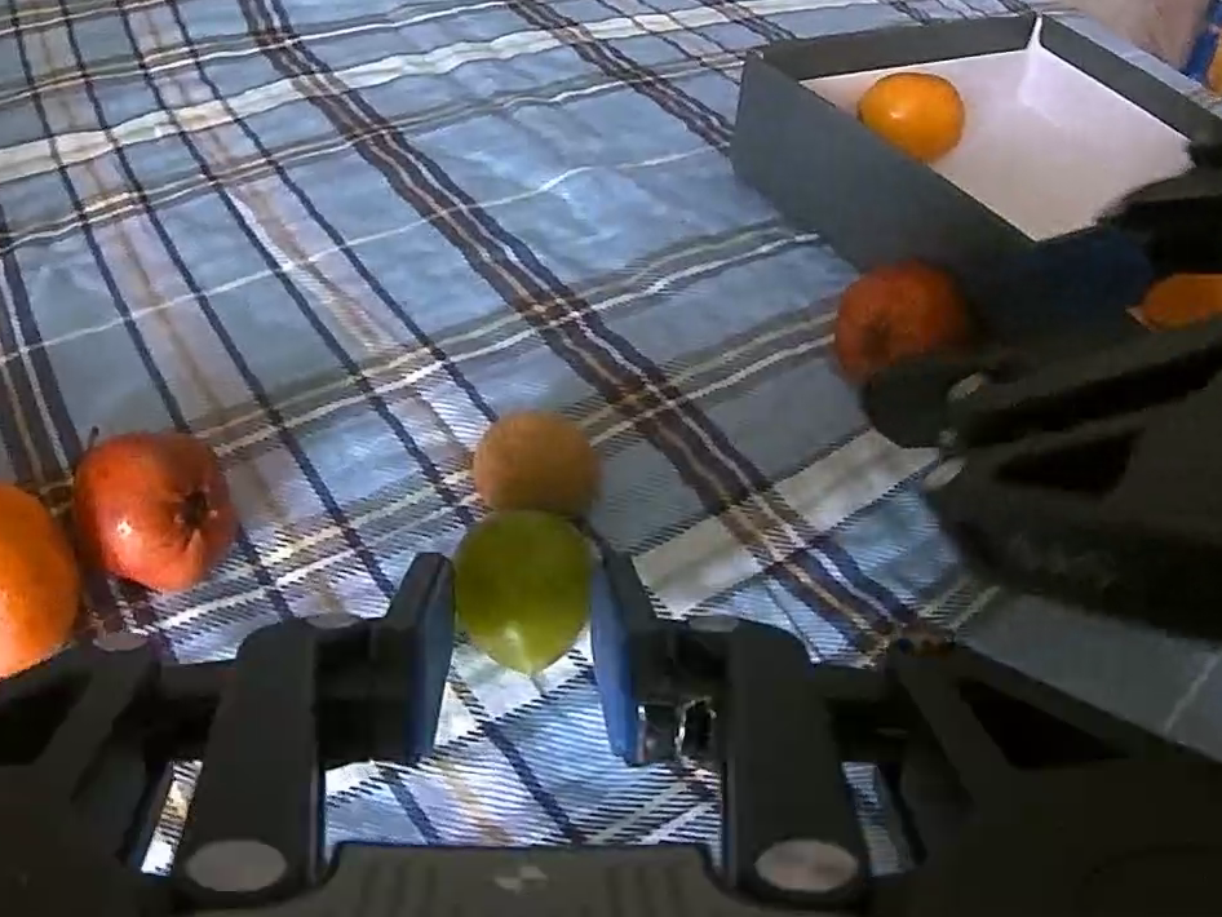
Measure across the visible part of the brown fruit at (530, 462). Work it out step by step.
Actual size ≈ 2.5 cm
Opposite edges: (474, 456), (600, 470)
Size in the image = √((600 − 474)² + (470 − 456)²) = 127 px
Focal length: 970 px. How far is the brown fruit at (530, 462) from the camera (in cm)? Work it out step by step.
Depth = focal length × actual size / size in the image = 970 × 2.5 / 127 = 19.1 cm
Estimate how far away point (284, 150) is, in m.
0.29
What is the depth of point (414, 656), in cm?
10.7
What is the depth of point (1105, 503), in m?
0.10
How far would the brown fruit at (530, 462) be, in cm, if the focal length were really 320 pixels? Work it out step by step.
Depth = focal length × actual size / size in the image = 320 × 2.5 / 127 = 6.3 cm
